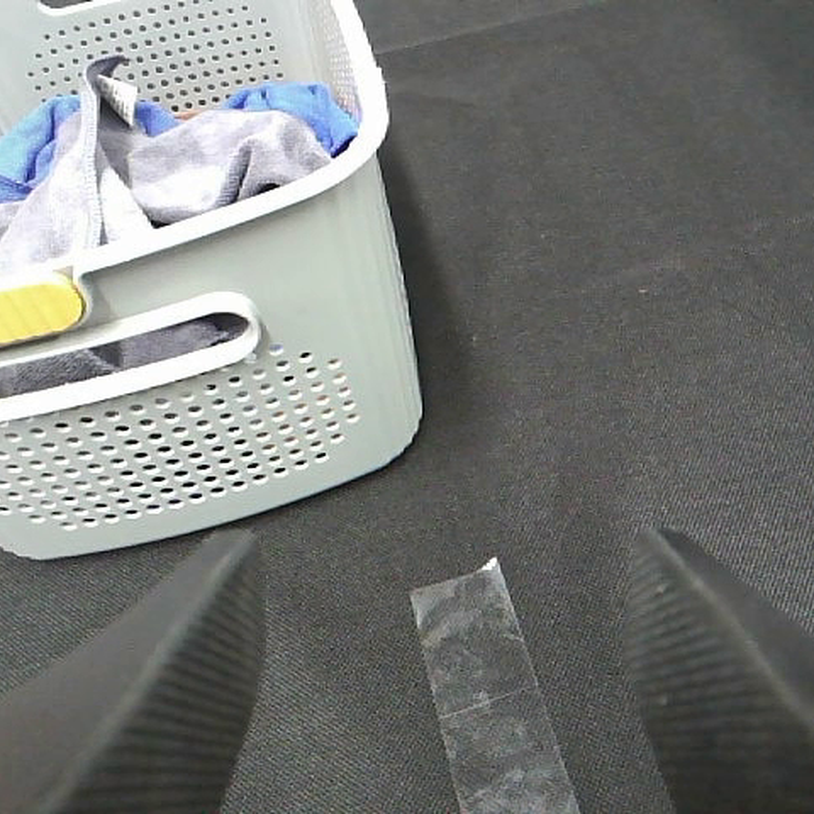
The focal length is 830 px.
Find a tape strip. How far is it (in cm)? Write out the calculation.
Pixel: (480, 680)
Endpoints: (438, 718), (537, 685)
Apparent size = √((537 - 438)² + (718 - 685)²) = 104 px
Real size ≈ 4.5 cm
Depth = focal length × real size / apparent size = 830 × 4.5 / 104 = 35.9 cm
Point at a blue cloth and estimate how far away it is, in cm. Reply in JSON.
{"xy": [311, 104], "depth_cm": 53.3}
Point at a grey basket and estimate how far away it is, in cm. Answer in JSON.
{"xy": [243, 424], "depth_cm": 37.2}
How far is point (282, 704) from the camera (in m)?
0.370
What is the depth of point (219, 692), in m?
0.100
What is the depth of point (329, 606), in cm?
39.7
